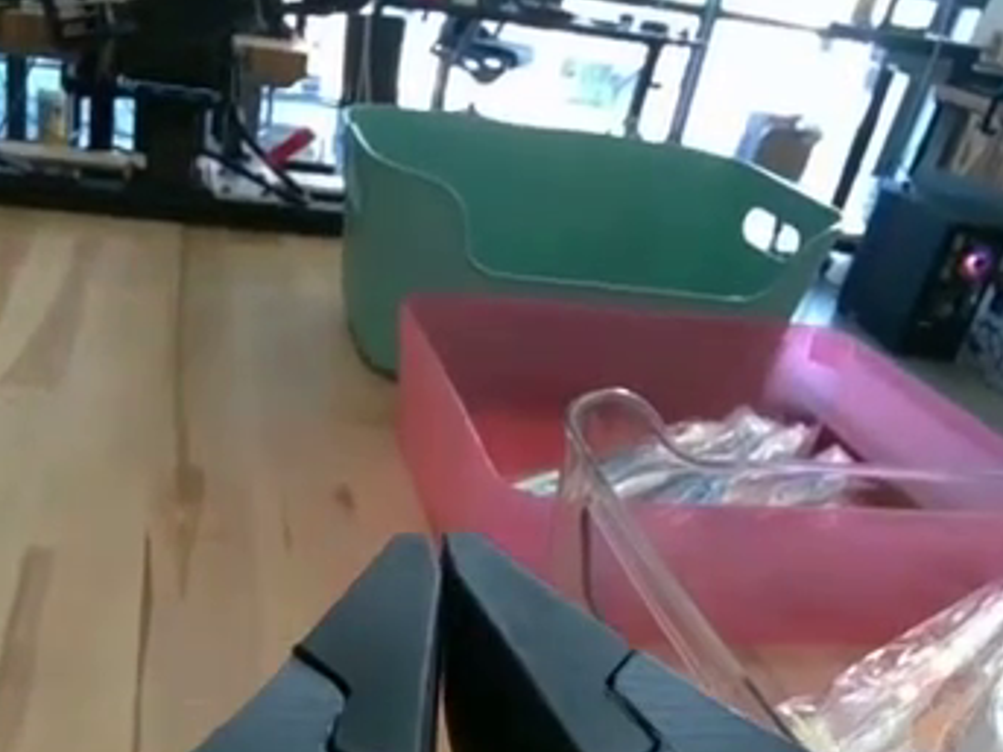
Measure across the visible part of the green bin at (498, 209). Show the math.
Physical size ~ 26.5 cm
Edge pixels: (346, 239), (831, 239)
Size in the image = 831 - 346 = 485 px
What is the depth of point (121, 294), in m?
0.583
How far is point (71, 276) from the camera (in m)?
0.599
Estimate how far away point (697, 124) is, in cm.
450.9
